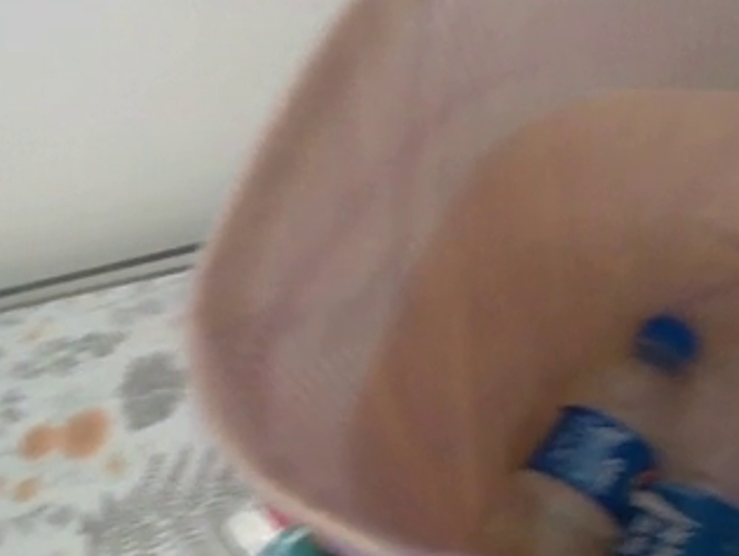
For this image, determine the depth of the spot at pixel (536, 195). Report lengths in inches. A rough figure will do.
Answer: It's 17 in away.
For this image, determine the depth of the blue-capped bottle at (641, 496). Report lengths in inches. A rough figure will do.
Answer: It's 17 in away.
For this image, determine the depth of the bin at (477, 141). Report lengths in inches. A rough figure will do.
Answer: It's 15 in away.
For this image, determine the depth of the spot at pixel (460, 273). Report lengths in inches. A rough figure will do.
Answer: It's 16 in away.
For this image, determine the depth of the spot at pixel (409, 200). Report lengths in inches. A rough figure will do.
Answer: It's 14 in away.
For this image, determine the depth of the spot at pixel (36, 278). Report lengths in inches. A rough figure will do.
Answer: It's 32 in away.
